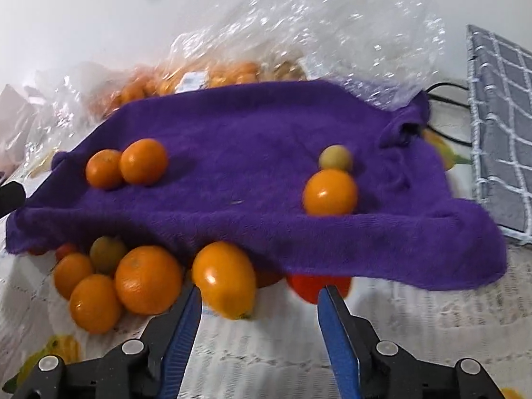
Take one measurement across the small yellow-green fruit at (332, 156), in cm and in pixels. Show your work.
True size ~ 2.4 cm
Edge pixels: (319, 156), (353, 158)
Apparent size = sqrt((353 - 319)**2 + (158 - 156)**2) = 34 px
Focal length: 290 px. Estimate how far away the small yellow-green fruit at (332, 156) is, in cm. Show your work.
Depth = focal length * true size / apparent size = 290 * 2.4 / 34 = 20.5 cm
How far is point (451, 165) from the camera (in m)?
0.210
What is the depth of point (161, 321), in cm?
8.8
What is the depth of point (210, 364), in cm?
13.1
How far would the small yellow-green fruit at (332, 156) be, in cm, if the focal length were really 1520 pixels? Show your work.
Depth = focal length * true size / apparent size = 1520 * 2.4 / 34 = 107.3 cm
